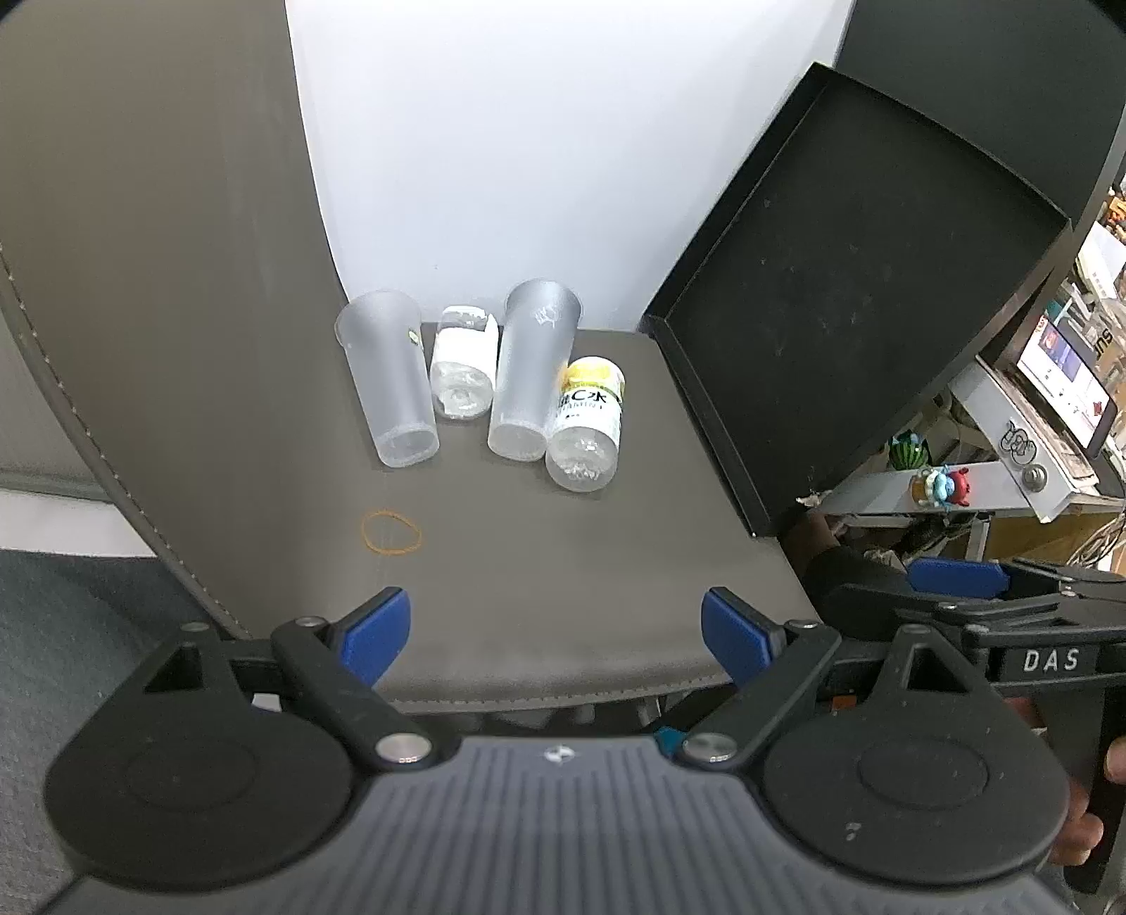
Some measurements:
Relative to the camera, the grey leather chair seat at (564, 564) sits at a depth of 0.417 m.
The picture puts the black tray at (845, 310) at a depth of 0.430 m.
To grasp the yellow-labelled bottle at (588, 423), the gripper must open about 0.058 m.
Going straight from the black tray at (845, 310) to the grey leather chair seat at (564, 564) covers 0.347 m.
